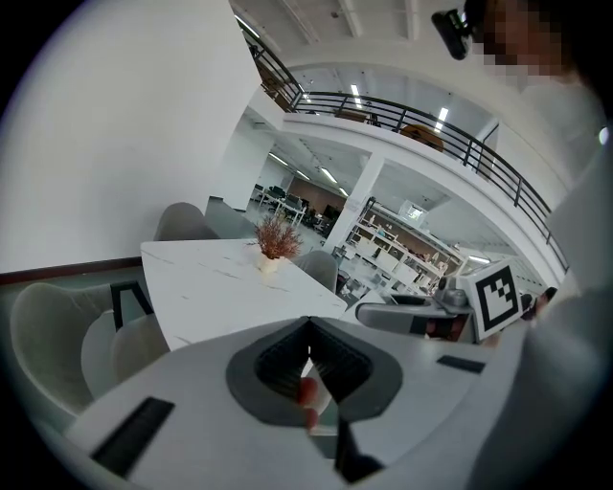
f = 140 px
What's the camera depth reading for the spot at (x=277, y=167)? -> Close to 5.01 m.
Guess how far the spot at (x=246, y=152) is from the lens. -> About 3.71 m from the camera.
The spot at (x=192, y=195) or the spot at (x=287, y=188), which one's closer? -> That's the spot at (x=192, y=195).
If you measured straight from the spot at (x=192, y=195) to the spot at (x=287, y=188) with a ruler, what would you get? -> I'd say 4.25 m.
How much distance lies between the spot at (x=277, y=167) and the spot at (x=246, y=152), point to point? -> Approximately 1.47 m.
Camera distance of the spot at (x=323, y=168)? -> Somewhere near 4.08 m.
